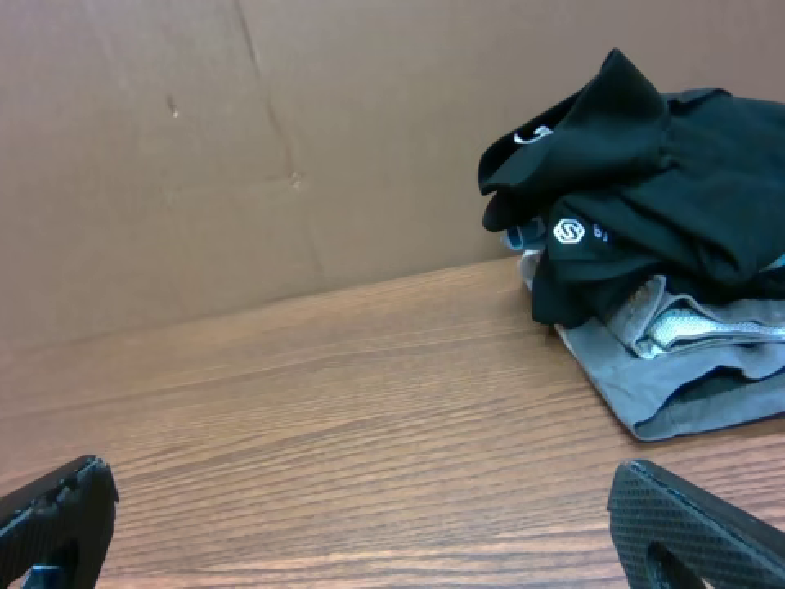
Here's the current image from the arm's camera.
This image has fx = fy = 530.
(1) Robot, is the grey garment @ <782, 377> under 50 cm from your finger tips? (yes/no)
Solution: Yes
(2) left or right for the dark cloth @ <681, 180>
Solution: Right
